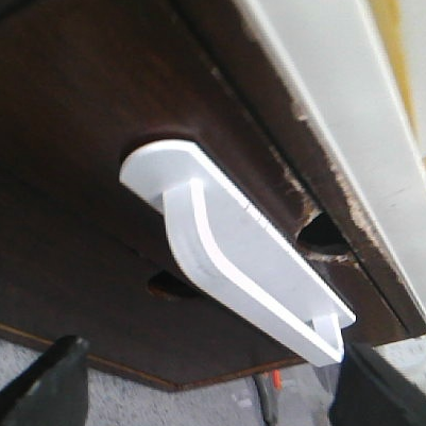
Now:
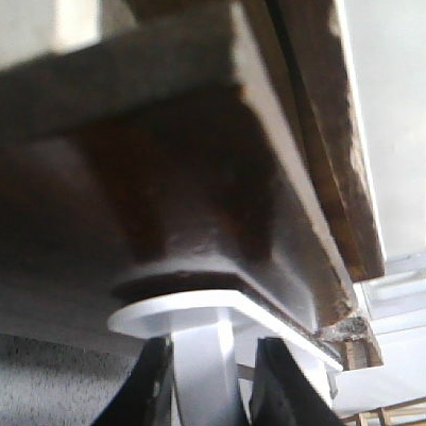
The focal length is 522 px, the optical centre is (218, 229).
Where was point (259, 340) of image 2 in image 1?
moved
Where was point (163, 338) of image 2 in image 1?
moved
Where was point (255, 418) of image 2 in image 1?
on the gripper
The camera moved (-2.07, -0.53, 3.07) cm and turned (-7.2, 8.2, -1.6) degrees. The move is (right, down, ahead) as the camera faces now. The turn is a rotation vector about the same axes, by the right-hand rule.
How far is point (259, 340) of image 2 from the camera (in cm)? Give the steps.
Same point in image 1: it moved, so can't triangulate
Estimated depth ~ 11.4 cm
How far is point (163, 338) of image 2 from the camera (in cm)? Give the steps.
Same point in image 1: it moved, so can't triangulate
Estimated depth ~ 11.2 cm
